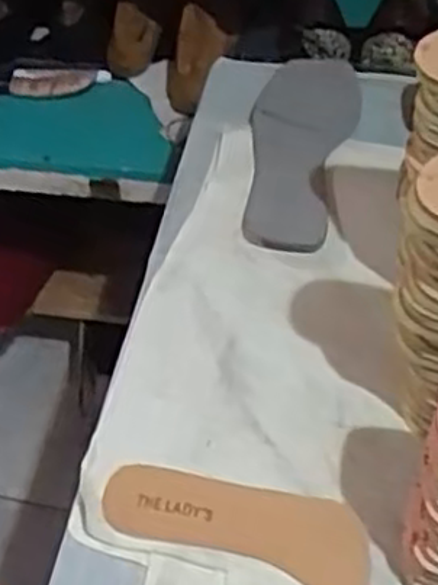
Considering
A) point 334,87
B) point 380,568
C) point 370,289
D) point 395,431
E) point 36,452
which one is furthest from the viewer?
point 36,452

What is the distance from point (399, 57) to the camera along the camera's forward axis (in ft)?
3.53

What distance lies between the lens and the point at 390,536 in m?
0.56

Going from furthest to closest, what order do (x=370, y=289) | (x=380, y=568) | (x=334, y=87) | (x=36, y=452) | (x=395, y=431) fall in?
(x=36, y=452) > (x=334, y=87) > (x=370, y=289) > (x=395, y=431) > (x=380, y=568)

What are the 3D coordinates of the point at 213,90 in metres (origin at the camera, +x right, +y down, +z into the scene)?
(-0.005, -0.185, 0.845)

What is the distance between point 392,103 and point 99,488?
46.2 centimetres

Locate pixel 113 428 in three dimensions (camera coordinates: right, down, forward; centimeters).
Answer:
(-6.7, 8.5, 59.2)

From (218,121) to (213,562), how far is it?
1.322ft

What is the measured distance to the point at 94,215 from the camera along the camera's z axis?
1.36m

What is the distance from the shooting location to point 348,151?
0.78 metres

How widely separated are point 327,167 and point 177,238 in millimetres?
151

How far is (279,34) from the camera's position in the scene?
109.5 cm

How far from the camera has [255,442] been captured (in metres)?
0.59

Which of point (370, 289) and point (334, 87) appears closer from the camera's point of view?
point (370, 289)

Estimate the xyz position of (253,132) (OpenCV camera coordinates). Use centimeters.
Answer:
(2.8, -13.5, 78.7)

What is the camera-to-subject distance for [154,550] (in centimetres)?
54.1

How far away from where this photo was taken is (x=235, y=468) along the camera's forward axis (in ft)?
1.91

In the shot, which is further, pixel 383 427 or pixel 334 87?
pixel 334 87

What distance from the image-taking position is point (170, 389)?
2.024 feet

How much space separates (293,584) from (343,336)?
17.5 cm

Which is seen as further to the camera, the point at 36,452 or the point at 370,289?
the point at 36,452

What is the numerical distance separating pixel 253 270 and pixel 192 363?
0.10 metres

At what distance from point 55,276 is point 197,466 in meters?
0.89
